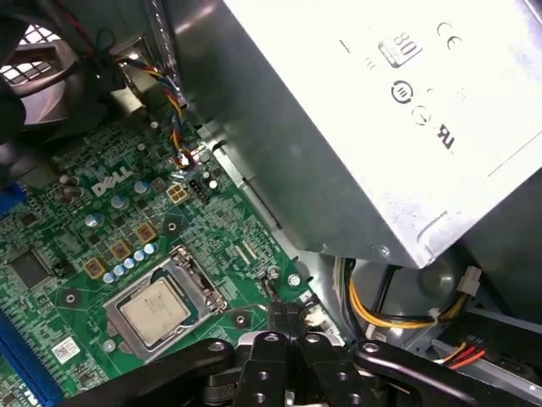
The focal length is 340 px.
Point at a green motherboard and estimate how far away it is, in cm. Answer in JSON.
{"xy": [78, 294], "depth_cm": 20.6}
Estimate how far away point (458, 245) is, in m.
0.246
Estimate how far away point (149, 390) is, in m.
0.082
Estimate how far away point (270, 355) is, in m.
0.098
